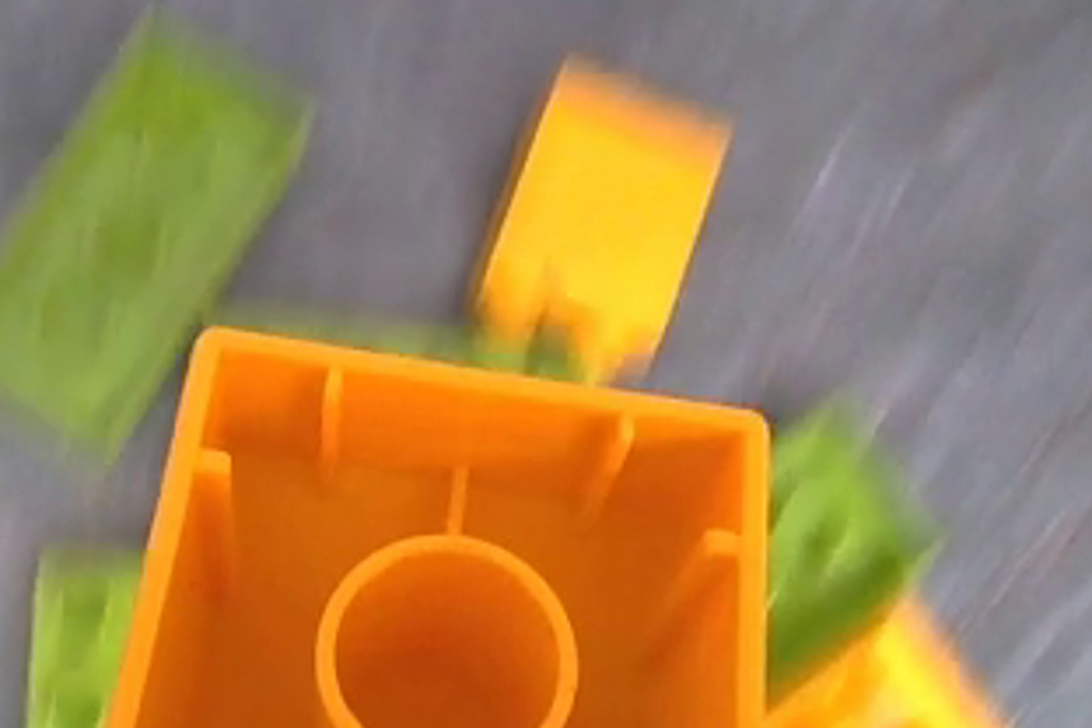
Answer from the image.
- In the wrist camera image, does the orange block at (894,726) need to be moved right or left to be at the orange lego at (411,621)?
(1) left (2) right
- 1
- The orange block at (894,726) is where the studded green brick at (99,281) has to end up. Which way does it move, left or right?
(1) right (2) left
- 1
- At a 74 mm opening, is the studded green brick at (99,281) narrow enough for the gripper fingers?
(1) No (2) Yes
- 2
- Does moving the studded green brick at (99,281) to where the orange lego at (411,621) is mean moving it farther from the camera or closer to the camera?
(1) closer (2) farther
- 1
